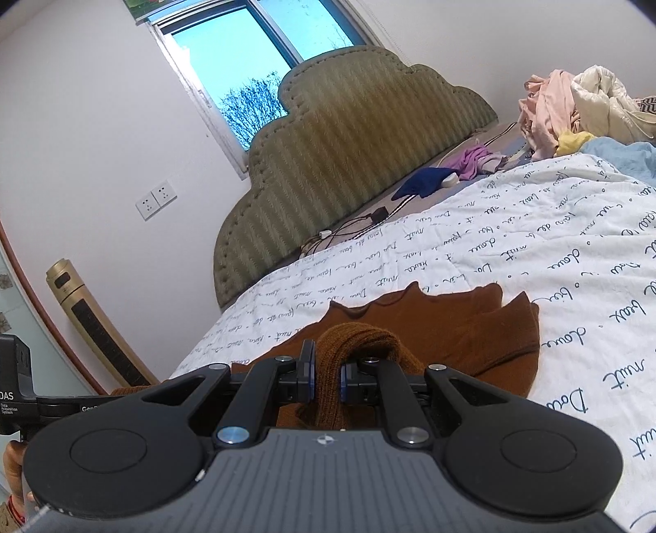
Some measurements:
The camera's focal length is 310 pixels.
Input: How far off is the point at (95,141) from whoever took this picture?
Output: 1.018 m.
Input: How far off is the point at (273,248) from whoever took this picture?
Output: 1.352 m.
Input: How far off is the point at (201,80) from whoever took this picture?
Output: 1.218 m.
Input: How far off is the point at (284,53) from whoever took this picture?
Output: 1.352 m.
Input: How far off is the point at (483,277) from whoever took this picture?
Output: 0.389 m.
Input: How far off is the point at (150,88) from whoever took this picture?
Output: 1.087 m.
